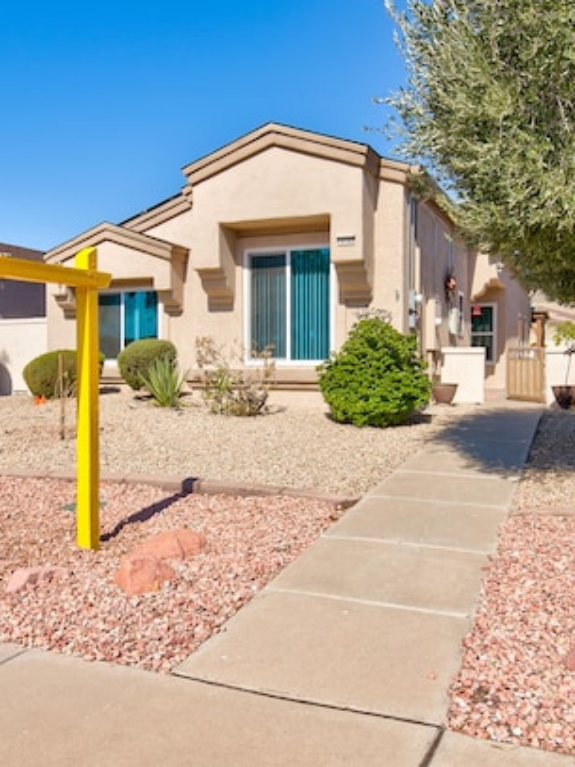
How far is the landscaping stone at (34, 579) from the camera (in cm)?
420.7
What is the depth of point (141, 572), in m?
4.201
